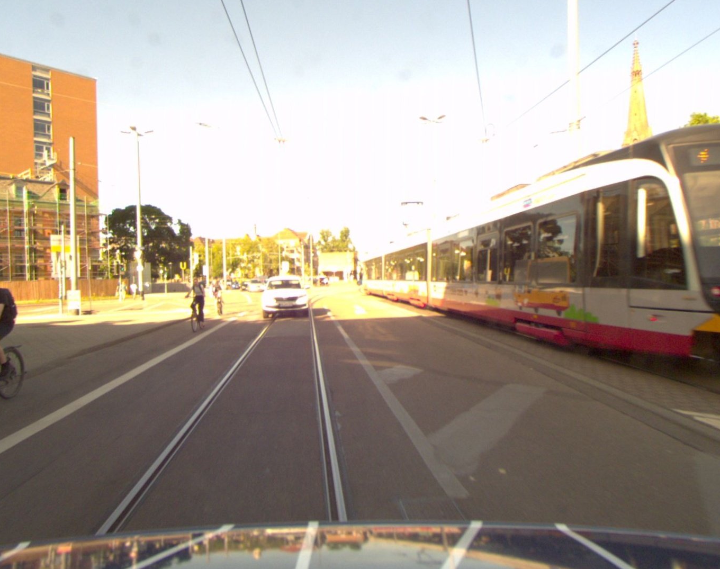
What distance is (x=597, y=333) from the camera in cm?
778

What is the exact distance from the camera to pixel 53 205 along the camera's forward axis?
169 ft

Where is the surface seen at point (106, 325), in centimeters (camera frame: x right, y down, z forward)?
(-935, 151, 1678)

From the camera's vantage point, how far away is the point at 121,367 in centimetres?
925

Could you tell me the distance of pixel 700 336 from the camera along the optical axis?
608 centimetres

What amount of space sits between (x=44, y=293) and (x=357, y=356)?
4910cm

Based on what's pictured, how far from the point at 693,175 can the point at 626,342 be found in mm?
2375

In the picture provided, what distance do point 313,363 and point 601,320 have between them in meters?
4.85

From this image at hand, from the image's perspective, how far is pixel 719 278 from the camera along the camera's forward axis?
586 centimetres

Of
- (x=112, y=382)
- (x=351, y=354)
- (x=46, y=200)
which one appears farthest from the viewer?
(x=46, y=200)

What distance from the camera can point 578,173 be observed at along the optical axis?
27.2 feet

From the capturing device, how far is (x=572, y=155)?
16172mm

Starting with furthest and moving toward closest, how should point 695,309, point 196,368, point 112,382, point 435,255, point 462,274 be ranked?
point 435,255 > point 462,274 > point 196,368 > point 112,382 > point 695,309

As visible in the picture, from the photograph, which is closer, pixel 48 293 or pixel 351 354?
pixel 351 354

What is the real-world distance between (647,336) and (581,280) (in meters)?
1.66

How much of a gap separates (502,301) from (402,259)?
12.9 metres

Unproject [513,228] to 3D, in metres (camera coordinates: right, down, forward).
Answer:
(3.25, -1.20, 10.80)

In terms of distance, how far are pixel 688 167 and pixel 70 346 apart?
42.3 ft

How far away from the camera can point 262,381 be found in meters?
7.81

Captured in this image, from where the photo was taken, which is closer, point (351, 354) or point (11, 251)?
point (351, 354)

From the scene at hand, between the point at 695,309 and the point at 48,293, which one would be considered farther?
the point at 48,293

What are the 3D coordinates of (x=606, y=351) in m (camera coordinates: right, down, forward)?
(3.60, 0.99, 7.55)

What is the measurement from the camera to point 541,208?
31.4 ft
